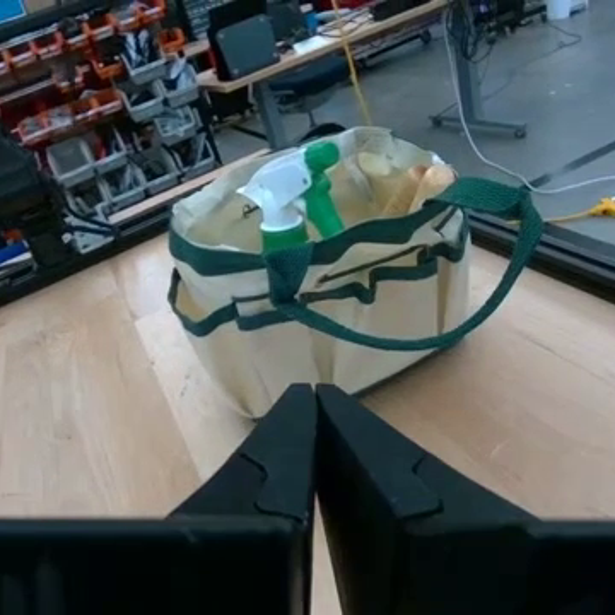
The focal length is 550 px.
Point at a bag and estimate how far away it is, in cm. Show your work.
Pixel: (376, 292)
Edge pixels: (188, 335), (491, 181)
Size in pixels = √((491 - 188)² + (335 - 181)²) = 340 px
Actual size ≈ 18.2 cm
Distance from the camera = focal length · actual size / size in pixels = 550 · 18.2 / 340 = 29.4 cm
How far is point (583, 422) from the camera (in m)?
0.307
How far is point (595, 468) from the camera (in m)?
0.282
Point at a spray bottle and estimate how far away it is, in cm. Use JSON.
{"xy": [289, 187], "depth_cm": 32.9}
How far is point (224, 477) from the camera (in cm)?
6.7
